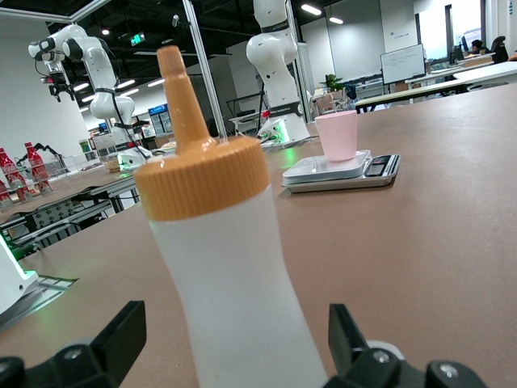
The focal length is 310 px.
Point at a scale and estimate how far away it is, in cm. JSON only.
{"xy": [315, 174], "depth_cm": 54.4}
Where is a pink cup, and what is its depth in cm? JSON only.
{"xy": [336, 127], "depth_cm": 54.7}
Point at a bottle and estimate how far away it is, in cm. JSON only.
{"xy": [207, 196], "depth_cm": 10.4}
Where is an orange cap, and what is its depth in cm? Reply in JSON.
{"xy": [211, 177], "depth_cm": 10.3}
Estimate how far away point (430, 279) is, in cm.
26.1
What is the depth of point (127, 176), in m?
1.546
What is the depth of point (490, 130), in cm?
68.9
